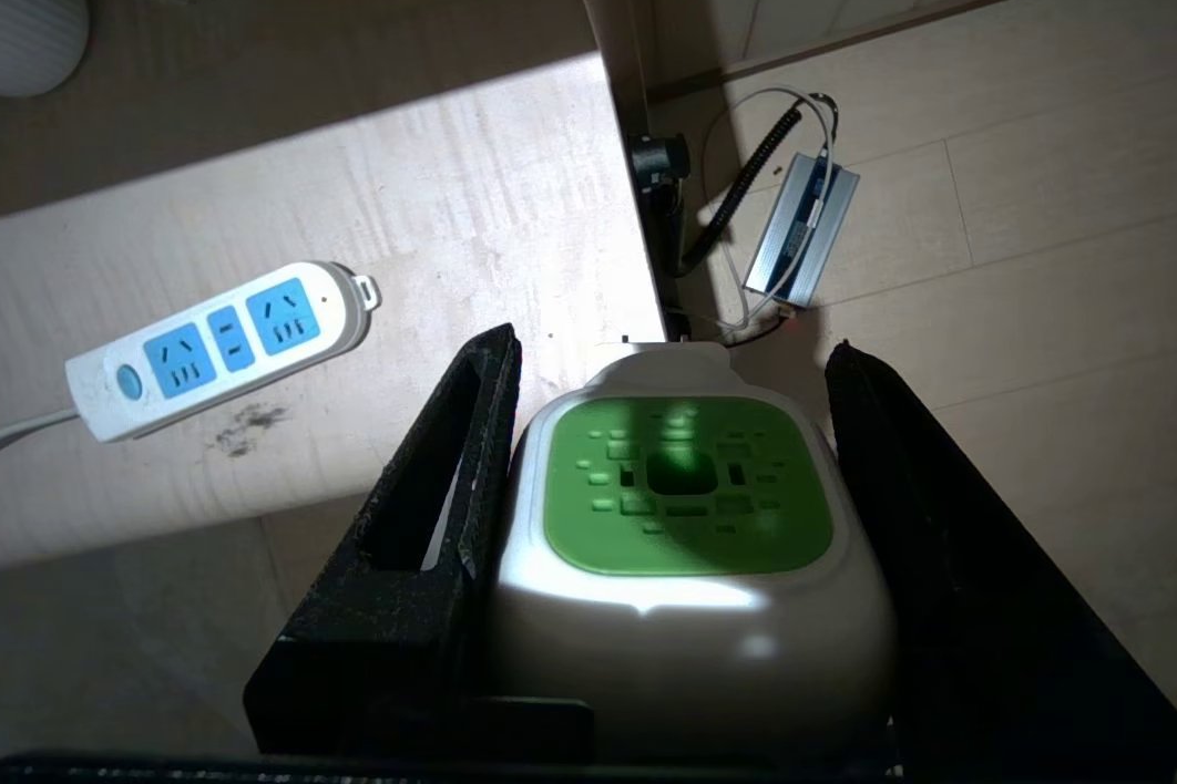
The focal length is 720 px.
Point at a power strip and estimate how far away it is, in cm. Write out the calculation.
Location: (288, 320)
Endpoints: (76, 408), (373, 284)
Apparent span = √((373 - 76)² + (408 - 284)²) = 322 px
Real span ≈ 19.8 cm
Distance from the camera = focal length × real span / apparent span = 720 × 19.8 / 322 = 44.3 cm
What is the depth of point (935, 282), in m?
1.147
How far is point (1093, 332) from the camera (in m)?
1.117
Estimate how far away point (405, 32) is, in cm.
43.7
